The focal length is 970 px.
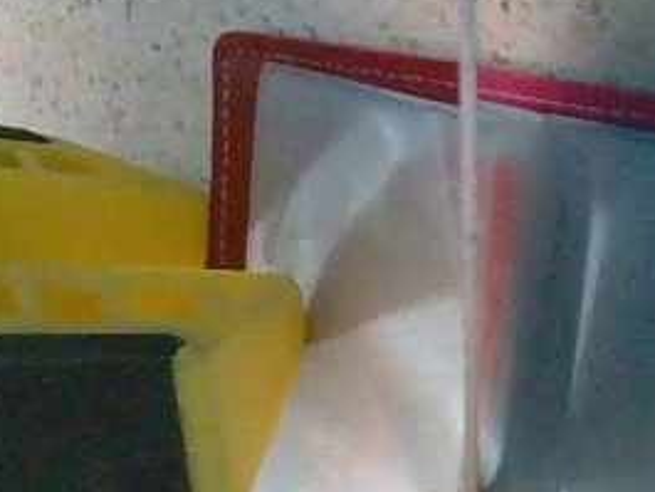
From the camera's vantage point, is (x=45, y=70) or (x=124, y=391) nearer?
(x=124, y=391)

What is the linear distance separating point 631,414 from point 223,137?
9.0cm

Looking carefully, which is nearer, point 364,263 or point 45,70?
point 364,263

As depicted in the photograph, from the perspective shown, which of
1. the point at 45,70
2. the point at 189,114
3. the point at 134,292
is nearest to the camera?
the point at 134,292

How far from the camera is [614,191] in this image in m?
0.11

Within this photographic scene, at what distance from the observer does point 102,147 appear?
0.22 m

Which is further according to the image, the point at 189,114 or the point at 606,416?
the point at 189,114

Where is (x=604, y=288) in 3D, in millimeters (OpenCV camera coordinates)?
(33, 5, 114)

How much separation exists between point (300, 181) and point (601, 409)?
0.07m

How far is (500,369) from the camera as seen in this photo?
0.13 m

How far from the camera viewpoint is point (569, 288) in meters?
0.12

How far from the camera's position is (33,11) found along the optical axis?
234mm

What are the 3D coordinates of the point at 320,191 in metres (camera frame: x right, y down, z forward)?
(-0.001, -0.009, 0.155)

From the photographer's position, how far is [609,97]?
0.374ft

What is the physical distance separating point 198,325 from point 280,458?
0.158ft

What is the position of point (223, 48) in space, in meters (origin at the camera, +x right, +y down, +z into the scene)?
(-0.018, -0.035, 0.173)

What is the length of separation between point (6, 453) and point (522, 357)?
0.06m

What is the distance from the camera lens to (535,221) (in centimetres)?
12.2

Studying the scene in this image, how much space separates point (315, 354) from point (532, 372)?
0.04 m

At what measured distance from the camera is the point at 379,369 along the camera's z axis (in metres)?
0.15

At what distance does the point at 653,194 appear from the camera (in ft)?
0.35

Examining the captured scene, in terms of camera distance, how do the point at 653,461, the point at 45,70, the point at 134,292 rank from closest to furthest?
1. the point at 653,461
2. the point at 134,292
3. the point at 45,70
